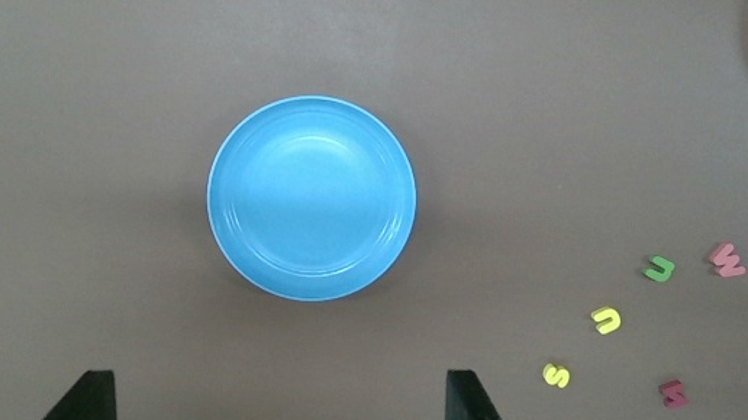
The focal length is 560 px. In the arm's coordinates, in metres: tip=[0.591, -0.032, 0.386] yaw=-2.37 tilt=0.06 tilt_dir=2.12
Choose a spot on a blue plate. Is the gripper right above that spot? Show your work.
Blue plate: at (310, 189)
Where the gripper would land: (312, 174)
Gap right in the picture: about -0.002 m
Gap up in the picture: about -0.015 m
Picture right, in the arm's axes = (cos(yaw), sin(yaw)) = (cos(-2.37), sin(-2.37)) = (-0.717, -0.697)
Picture up, in the arm's axes = (-sin(yaw), cos(yaw)) = (0.697, -0.717)
Move = gap right * picture right + gap up * picture up = -0.002 * (-0.717, -0.697) + (-0.015) * (0.697, -0.717) = (-0.009, 0.012) m
Target = tip + move = (0.591, -0.032) + (-0.009, 0.012) = (0.582, -0.020) m
Length of the move = sqrt((-0.009)^2 + 0.012^2) = 0.015 m
Lined up (within 0.02 m)? 0.015 < 0.02, so yes
